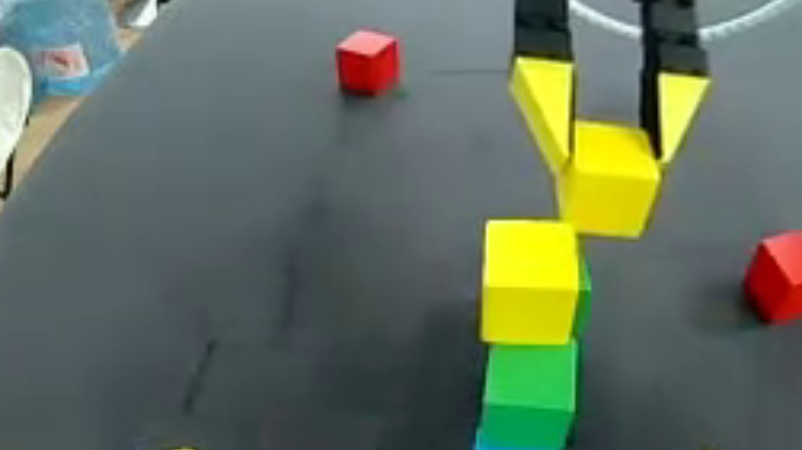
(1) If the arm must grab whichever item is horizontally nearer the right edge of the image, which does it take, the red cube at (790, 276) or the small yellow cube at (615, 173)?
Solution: The red cube.
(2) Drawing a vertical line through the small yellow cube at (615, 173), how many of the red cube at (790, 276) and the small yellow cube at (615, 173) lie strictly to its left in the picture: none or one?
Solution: None.
